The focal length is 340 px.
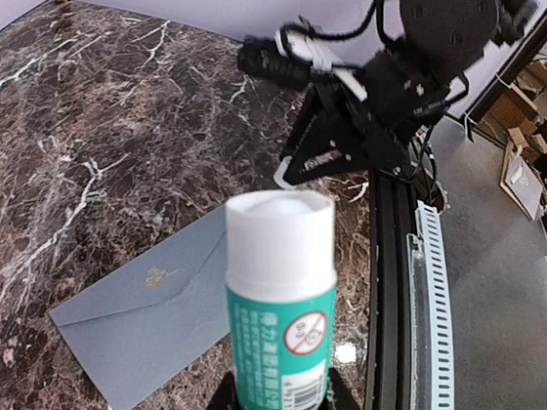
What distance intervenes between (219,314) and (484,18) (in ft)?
0.992

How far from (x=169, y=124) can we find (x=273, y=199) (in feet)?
1.268

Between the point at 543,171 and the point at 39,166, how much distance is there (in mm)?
3739

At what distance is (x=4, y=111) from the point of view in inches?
13.20

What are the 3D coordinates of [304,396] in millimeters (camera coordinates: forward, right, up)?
(66, 7, -43)

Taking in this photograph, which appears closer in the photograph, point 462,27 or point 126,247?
point 462,27

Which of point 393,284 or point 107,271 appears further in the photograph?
point 393,284

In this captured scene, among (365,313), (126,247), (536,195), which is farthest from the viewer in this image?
(536,195)

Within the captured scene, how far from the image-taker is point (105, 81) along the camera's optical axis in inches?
16.60

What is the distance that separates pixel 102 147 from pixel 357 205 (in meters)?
0.328

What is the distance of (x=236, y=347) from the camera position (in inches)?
2.60

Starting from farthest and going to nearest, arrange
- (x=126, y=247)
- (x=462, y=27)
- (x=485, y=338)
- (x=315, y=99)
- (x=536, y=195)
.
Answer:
(x=536, y=195), (x=485, y=338), (x=126, y=247), (x=315, y=99), (x=462, y=27)

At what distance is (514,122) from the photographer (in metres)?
2.852

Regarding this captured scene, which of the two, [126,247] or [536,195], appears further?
[536,195]

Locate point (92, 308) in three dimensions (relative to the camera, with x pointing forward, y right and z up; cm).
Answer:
(25.5, -15.9, -9.1)

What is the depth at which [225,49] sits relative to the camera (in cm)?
55.7

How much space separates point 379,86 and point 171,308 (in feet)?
0.832

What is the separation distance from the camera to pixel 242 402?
7.0 centimetres

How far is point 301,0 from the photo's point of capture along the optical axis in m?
0.575

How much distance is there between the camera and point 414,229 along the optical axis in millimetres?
440

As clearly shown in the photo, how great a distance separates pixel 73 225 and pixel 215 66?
13.61 inches

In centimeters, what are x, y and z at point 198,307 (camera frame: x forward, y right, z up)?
(29.0, -6.8, -9.2)

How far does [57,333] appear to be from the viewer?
0.234 metres
